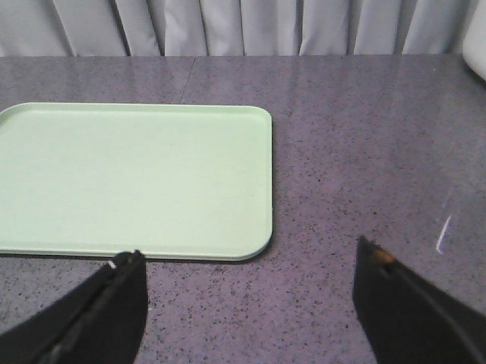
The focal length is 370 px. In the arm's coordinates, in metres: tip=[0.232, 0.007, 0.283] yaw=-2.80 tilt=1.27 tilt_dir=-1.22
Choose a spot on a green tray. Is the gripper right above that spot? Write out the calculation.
Green tray: pixel (136, 174)
Going straight down, the gripper lands: below the picture
Error right in the picture ≈ -0.131 m
Error up in the picture ≈ 0.267 m
Picture right, in the arm's axes = (cos(yaw), sin(yaw)) = (cos(-2.80), sin(-2.80)) = (-0.942, -0.335)
Picture up, in the arm's axes = (-sin(yaw), cos(yaw)) = (0.335, -0.942)
Move = error right * picture right + error up * picture up = -0.131 * (-0.942, -0.335) + 0.267 * (0.335, -0.942) = (0.213, -0.208) m
New position = tip + move = (0.232, 0.007) + (0.213, -0.208) = (0.445, -0.201) m
Distance to move = sqrt(0.213^2 + (-0.208)^2) = 0.298 m
Lined up (within 0.02 m)? 0.298 >= 0.02, so no
